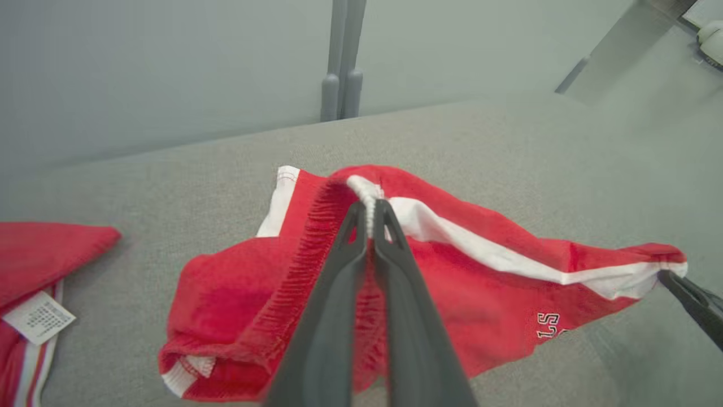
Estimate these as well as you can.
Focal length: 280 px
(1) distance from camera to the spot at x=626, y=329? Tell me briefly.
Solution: Approximately 10.8 in.
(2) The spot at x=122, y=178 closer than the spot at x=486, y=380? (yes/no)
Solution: no
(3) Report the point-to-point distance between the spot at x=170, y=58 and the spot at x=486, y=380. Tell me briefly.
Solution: Approximately 25.0 in.
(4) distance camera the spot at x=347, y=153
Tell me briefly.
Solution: The spot at x=347, y=153 sits about 13.4 in away.
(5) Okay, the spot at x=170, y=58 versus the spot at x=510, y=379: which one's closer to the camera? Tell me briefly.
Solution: The nearer one is the spot at x=510, y=379.
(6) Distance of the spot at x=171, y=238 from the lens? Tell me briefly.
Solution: 9.4 in.
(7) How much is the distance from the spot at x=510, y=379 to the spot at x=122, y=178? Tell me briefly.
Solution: They're about 16.0 in apart.
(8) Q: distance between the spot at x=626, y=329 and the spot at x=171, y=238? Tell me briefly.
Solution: 17.9 in or so.
